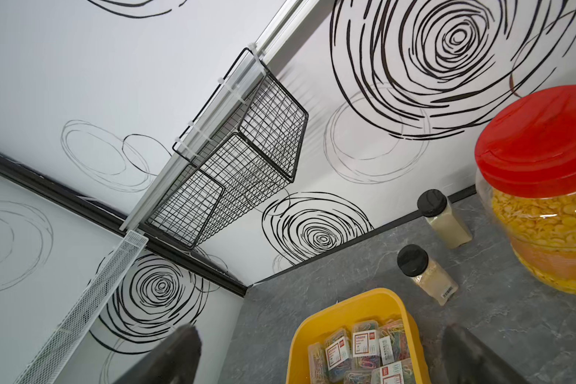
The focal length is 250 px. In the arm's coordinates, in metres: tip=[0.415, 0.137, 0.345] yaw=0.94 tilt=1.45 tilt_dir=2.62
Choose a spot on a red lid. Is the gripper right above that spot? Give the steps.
Red lid: at (572, 188)
Going straight down, the gripper lands: below the image
Offset right in the image ~ 0.139 m
Offset up in the image ~ 0.117 m
Image right, in the arm's axes = (cos(yaw), sin(yaw)) = (cos(0.94), sin(0.94)) = (0.590, 0.808)
Image up, in the arm's axes = (-sin(yaw), cos(yaw)) = (-0.808, 0.590)
Move = offset right * image right + offset up * image up = 0.139 * (0.590, 0.808) + 0.117 * (-0.808, 0.590) = (-0.013, 0.181) m
Goal = tip + move = (0.415, 0.137) + (-0.013, 0.181) = (0.402, 0.318) m
Length of the move = sqrt((-0.013)**2 + 0.181**2) = 0.181 m
Lined up (within 0.02 m)? 0.181 >= 0.02, so no
